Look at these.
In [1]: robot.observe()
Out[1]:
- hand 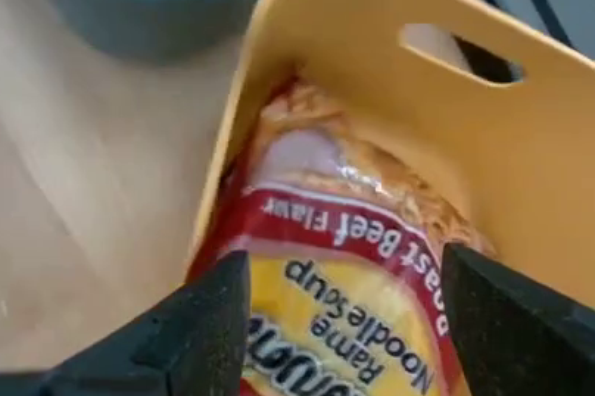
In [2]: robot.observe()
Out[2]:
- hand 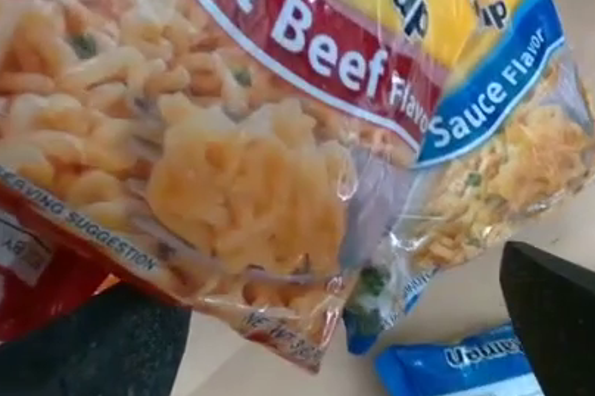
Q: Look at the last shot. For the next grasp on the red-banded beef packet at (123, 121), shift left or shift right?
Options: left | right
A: left
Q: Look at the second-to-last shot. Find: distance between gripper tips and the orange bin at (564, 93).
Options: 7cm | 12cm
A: 12cm
